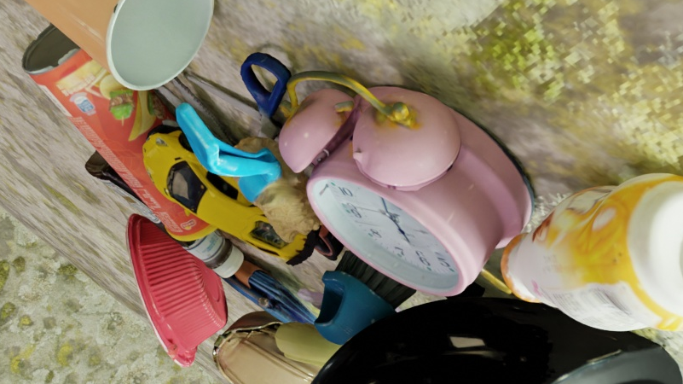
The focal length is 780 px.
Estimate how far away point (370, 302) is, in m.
0.57
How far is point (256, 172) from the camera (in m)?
0.42
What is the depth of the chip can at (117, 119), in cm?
65.5
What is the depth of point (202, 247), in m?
0.80
